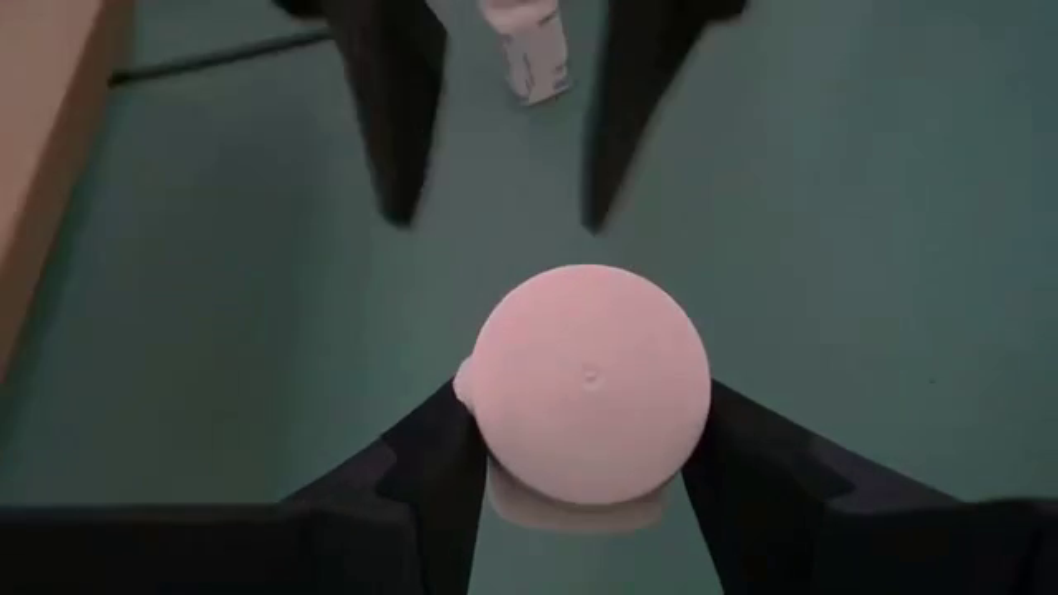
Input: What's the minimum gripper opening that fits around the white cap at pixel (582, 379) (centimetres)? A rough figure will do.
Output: Looks like 4 cm.
